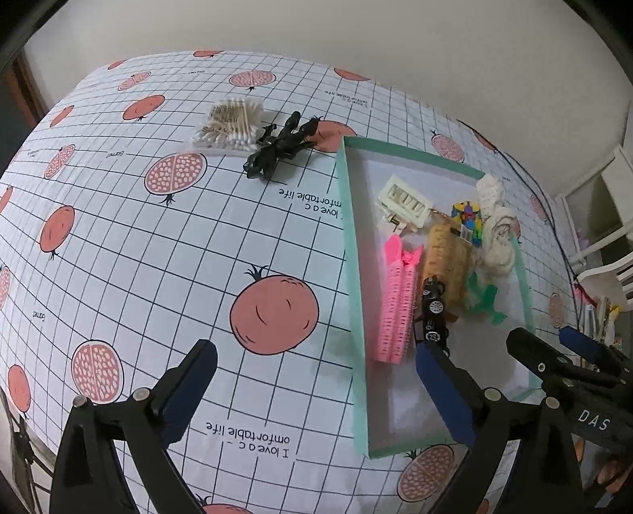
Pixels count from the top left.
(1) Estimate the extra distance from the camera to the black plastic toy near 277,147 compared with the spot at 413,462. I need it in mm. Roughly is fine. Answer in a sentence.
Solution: The gap is 79 mm.
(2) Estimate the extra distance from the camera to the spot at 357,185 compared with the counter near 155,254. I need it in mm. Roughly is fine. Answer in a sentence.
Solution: The gap is 56 mm.
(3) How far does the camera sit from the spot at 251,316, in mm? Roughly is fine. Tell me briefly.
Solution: Somewhere near 179 mm.
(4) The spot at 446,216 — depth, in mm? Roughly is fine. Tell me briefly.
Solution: Roughly 205 mm.
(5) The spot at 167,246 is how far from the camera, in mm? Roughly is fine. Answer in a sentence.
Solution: The spot at 167,246 sits about 187 mm away.
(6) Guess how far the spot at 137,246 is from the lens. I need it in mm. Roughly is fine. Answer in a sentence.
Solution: It's roughly 181 mm from the lens.
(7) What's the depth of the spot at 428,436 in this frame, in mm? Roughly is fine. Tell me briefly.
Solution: Approximately 159 mm.
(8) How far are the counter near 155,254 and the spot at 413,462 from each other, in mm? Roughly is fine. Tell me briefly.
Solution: Estimated: 299 mm.
